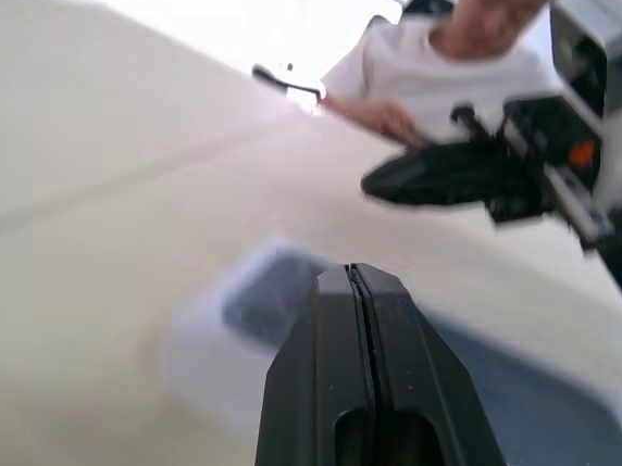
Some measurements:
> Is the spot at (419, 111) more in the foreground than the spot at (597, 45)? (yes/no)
no
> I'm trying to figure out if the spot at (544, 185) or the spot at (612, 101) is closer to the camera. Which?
the spot at (612, 101)
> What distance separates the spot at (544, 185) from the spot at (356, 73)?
about 787 mm
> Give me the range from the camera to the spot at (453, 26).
about 899 mm
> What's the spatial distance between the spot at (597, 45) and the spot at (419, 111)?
about 776 mm
